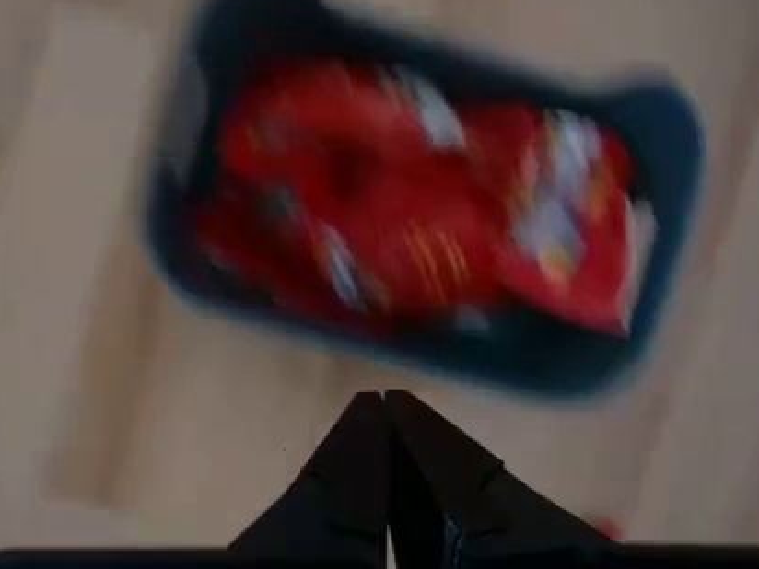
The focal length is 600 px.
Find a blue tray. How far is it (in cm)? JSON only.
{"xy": [264, 17], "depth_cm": 17.9}
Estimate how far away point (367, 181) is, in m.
0.180
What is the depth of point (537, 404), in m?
0.241
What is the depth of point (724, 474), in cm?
25.1
